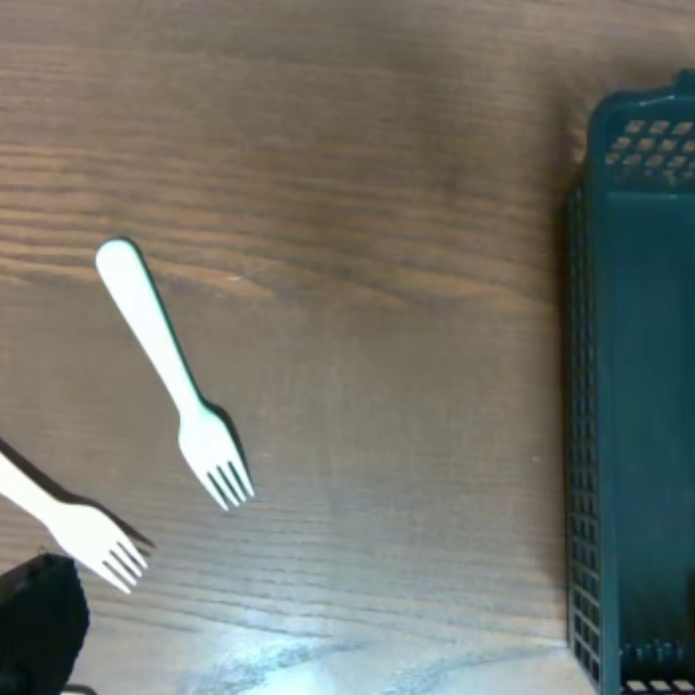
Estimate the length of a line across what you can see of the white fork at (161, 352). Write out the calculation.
True size ≈ 16.3 cm
Edge pixels: (106, 242), (238, 506)
Size in pixels = √((238 − 106)² + (506 − 242)²) = 295 px
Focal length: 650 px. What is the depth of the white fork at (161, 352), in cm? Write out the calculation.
Distance = focal length × true size / size in pixels = 650 × 16.3 / 295 = 35.9 cm
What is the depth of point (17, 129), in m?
0.368
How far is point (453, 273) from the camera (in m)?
0.369
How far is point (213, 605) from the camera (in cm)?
34.2
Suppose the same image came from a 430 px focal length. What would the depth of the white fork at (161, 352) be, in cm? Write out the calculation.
Distance = focal length × true size / size in pixels = 430 × 16.3 / 295 = 23.8 cm
